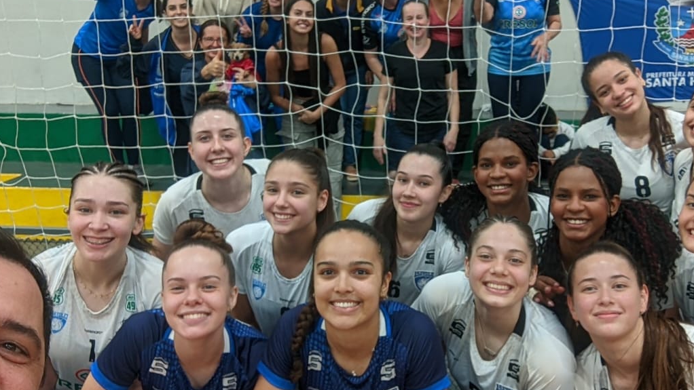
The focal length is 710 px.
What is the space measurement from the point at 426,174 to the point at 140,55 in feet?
9.96

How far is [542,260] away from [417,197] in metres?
0.51

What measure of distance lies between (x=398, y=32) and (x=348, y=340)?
9.80 feet

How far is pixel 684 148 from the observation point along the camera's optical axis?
117 inches

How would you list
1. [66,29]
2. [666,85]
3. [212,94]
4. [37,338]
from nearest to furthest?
[37,338] < [212,94] < [666,85] < [66,29]

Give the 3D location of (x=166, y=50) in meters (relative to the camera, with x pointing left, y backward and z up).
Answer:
(1.18, -4.77, 0.95)

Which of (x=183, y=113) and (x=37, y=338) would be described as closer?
(x=37, y=338)

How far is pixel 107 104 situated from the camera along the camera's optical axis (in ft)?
17.0

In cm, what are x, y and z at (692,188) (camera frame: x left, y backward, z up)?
(-107, -214, 2)

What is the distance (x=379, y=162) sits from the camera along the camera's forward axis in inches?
198

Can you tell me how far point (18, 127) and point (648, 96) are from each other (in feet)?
18.1

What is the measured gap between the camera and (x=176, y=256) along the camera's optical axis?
2.17 m

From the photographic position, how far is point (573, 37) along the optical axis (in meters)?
5.64

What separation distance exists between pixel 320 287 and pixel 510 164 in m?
1.05

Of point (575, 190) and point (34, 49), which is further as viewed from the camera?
point (34, 49)

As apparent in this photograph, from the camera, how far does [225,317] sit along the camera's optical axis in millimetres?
2147

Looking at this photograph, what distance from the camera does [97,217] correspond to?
7.75 ft

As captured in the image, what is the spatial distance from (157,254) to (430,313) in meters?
1.18

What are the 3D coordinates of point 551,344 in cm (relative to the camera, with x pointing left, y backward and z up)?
(-59, -201, -44)

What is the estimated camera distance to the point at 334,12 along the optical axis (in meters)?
4.91

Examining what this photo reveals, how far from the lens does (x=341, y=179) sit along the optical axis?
491cm

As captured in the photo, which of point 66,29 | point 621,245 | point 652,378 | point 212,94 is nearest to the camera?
point 652,378

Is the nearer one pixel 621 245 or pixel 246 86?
pixel 621 245
